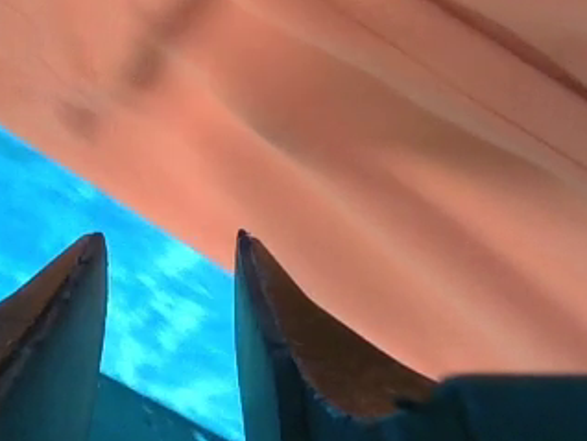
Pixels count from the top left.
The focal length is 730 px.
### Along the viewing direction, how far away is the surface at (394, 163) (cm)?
That's 18.7 cm.

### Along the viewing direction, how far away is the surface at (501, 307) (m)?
Roughly 0.212 m from the viewpoint.

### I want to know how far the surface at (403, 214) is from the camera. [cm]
Looks like 19.7 cm.

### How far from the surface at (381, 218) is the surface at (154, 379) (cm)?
Approximately 13.4 cm.

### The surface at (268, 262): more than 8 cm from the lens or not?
Yep

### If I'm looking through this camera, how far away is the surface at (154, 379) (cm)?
Approximately 28.8 cm.

